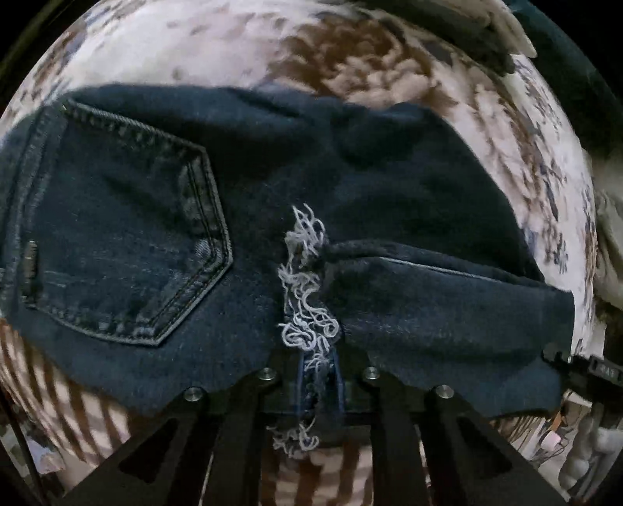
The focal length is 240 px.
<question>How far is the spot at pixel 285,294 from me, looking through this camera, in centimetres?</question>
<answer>12.1 centimetres</answer>
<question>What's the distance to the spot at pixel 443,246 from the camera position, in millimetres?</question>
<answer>138 millimetres</answer>
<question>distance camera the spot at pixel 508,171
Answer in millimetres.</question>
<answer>161 millimetres</answer>
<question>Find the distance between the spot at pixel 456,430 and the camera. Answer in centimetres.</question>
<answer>5.0 centimetres</answer>
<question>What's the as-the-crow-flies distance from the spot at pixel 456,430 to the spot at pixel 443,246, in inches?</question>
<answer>4.5 inches</answer>
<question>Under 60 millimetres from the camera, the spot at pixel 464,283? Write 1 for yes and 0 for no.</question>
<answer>0</answer>
